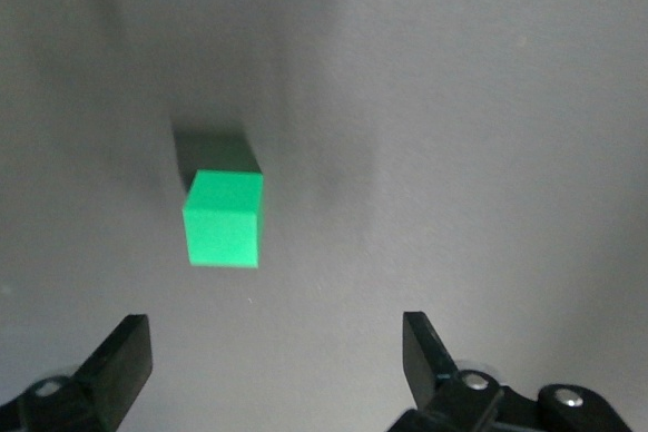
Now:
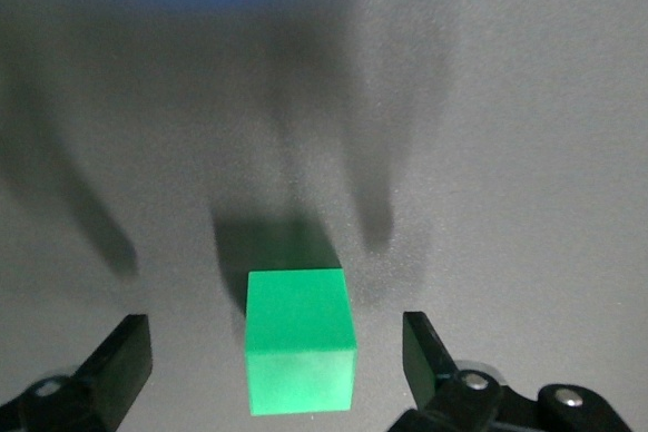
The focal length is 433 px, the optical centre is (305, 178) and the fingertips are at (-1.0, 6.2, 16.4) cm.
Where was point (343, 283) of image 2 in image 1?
[261, 181]
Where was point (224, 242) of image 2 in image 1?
[180, 146]
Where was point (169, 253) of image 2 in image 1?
[142, 151]
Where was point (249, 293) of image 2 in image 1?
[194, 182]
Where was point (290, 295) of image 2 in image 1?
[221, 184]
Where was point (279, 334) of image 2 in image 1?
[208, 202]
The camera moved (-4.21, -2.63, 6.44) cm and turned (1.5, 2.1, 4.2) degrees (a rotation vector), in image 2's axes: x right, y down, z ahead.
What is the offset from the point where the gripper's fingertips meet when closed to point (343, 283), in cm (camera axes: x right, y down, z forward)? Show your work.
In image 1: (261, 181)
Lens distortion: small
Corrected for the turn = (261, 181) rotated by (-1.5, -2.1, -4.2) degrees = (246, 196)
Parallax in x = 246 − 343 = -97 px
Pixels from centre = 246 − 305 = -59 px
Depth = (focal length × move right − pixels from centre × move ahead) / parallax = (433 × (-4.21) − (-59) × 6.44) / (-97) = (-1822.93 − (-379.96)) / (-97) = -1442.97 / (-97) = 14.9 cm
Right of the camera = (x − centre x) × depth / focal length = (343 − 305) × 14.9 / 433 = 1.3 cm
Down from the camera = (y − centre y) × depth / focal length = (283 − 178) × 14.9 / 433 = 3.6 cm
Offset = (right, down, depth) − fingertips = (1.3, 3.6, 14.9) − (-1.0, 6.2, 16.4) = (2.3, -2.6, -1.5) cm
Between the fingers? no
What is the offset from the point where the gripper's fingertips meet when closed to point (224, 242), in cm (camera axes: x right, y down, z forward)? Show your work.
In image 1: (180, 146)
Lens distortion: small
Corrected for the turn = (180, 146) rotated by (-1.5, -2.1, -4.2) degrees = (161, 167)
Parallax in y = 167 − 242 = -75 px
Pixels from centre = 167 − 178 = -11 px
Depth = (focal length × move down − pixels from centre × move ahead) / parallax = (433 × (-2.63) − (-11) × 6.44) / (-75) = (-1138.79 − (-70.84)) / (-75) = -1067.95 / (-75) = 14.2 cm
Right of the camera = (x − centre x) × depth / focal length = (224 − 305) × 14.2 / 433 = -2.7 cm
Down from the camera = (y − centre y) × depth / focal length = (242 − 178) × 14.2 / 433 = 2.1 cm
Offset = (right, down, depth) − fingertips = (-2.7, 2.1, 14.2) − (-1.0, 6.2, 16.4) = (-1.7, -4.1, -2.2) cm
Between the fingers? no
